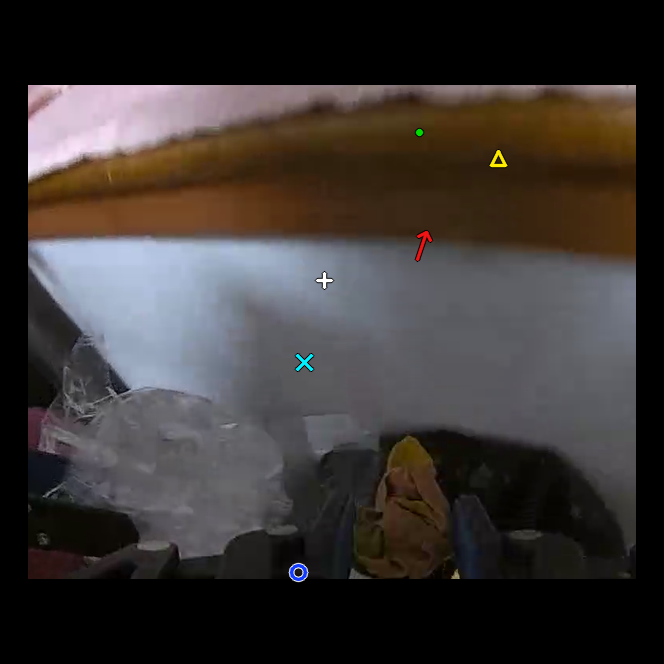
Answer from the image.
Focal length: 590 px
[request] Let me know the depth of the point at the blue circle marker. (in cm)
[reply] 9.0 centimeters
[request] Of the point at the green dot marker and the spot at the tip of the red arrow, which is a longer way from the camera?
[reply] the spot at the tip of the red arrow
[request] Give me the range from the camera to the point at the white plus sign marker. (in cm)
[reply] 32.4 centimeters
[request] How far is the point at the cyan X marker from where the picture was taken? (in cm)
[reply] 40.6 centimeters
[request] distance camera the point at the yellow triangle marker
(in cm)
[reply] 16.0 centimeters
